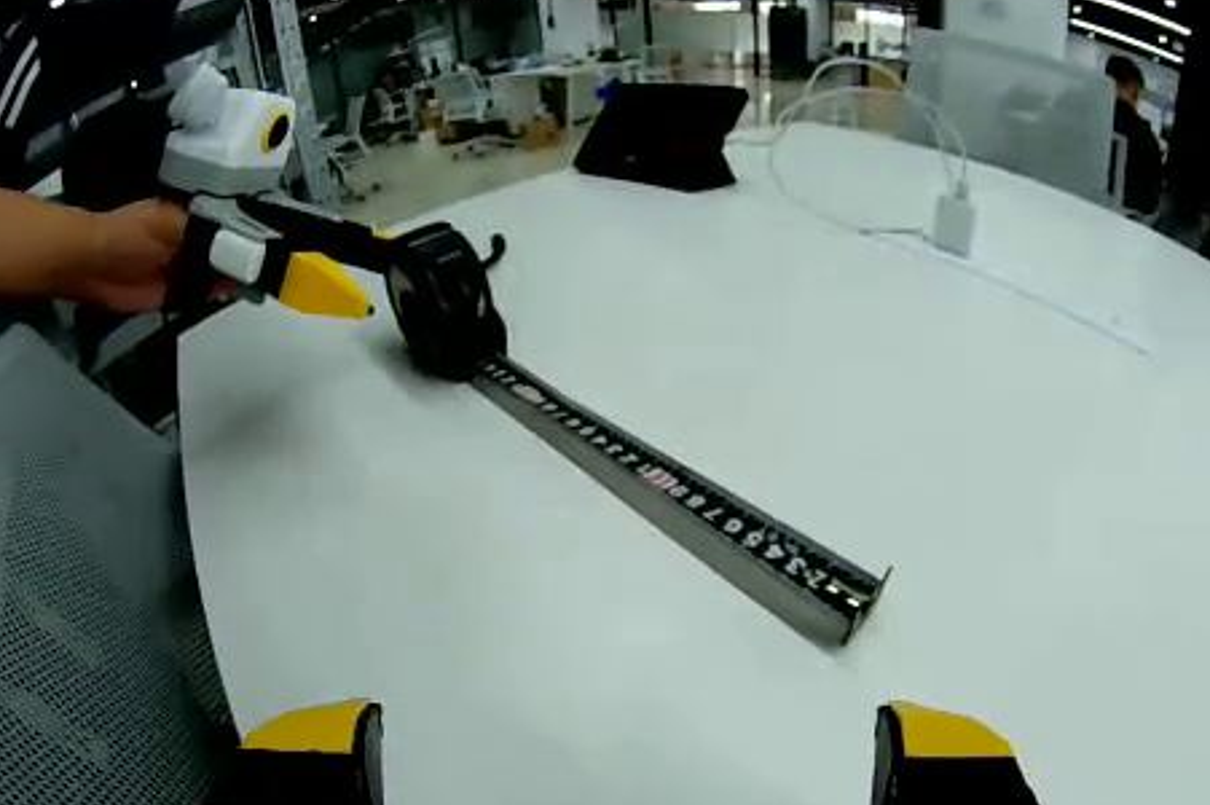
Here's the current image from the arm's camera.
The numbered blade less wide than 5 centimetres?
Yep
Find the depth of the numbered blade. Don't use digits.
Twenty centimetres
